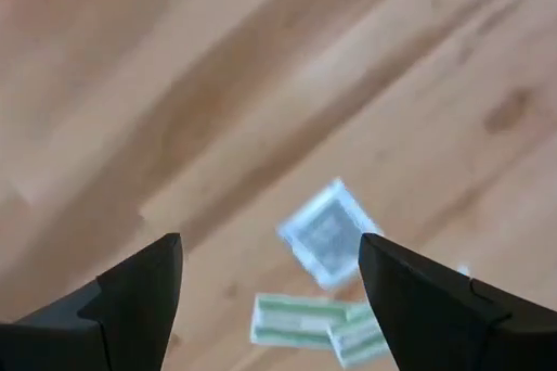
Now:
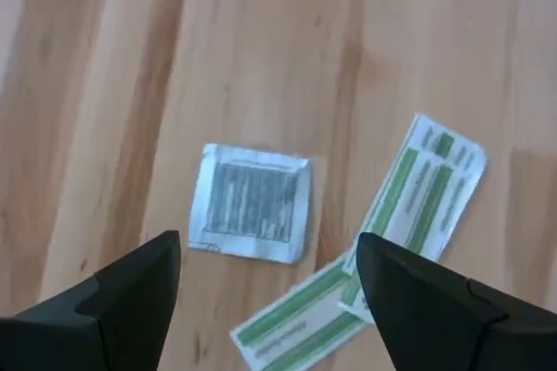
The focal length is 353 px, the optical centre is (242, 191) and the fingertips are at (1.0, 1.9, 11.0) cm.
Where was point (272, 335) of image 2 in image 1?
[278, 314]
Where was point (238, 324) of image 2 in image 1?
[265, 295]
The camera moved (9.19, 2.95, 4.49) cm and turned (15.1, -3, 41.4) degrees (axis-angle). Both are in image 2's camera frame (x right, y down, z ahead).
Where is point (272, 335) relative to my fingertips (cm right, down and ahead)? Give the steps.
Same point in image 1: (278, 314)
Lens distortion: small
Without the rotation = (278, 314) rotated by (-15.1, 3, -41.4) degrees = (418, 353)
Shift in x = 418 - 272 = 146 px
Pixels from centre = 418 - 242 = 176 px
Depth = (focal length * move right - pixels from centre * move ahead) / shift = (353 * 9.19 - 176 * 4.49) / 146 = (3244.07 - 790.24) / 146 = 2453.83 / 146 = 16.8 cm
Right of the camera = (x - centre x) * depth / focal length = (272 - 242) * 16.8 / 353 = 1.4 cm
Down from the camera = (y - centre y) * depth / focal length = (335 - 191) * 16.8 / 353 = 6.9 cm
From the fingertips = (right, down, depth) - fingertips = (1.4, 6.9, 16.8) - (1.0, 1.9, 11.0) = (0.4, 5.0, 5.8) cm
Between the fingers? no
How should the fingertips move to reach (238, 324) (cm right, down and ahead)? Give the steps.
Same point in image 1: (265, 295)
Lens distortion: small
Without the rotation = (265, 295) rotated by (-15.1, 3, -41.4) degrees = (391, 345)
Shift in x = 391 - 238 = 153 px
Pixels from centre = 391 - 242 = 149 px
Depth = (focal length * move right - pixels from centre * move ahead) / shift = (353 * 9.19 - 149 * 4.49) / 153 = (3244.07 - 669.01) / 153 = 2575.06 / 153 = 16.8 cm
Right of the camera = (x - centre x) * depth / focal length = (238 - 242) * 16.8 / 353 = -0.2 cm
Down from the camera = (y - centre y) * depth / focal length = (324 - 191) * 16.8 / 353 = 6.3 cm
From the fingertips = (right, down, depth) - fingertips = (-0.2, 6.3, 16.8) - (1.0, 1.9, 11.0) = (-1.2, 4.4, 5.8) cm
Between the fingers? no
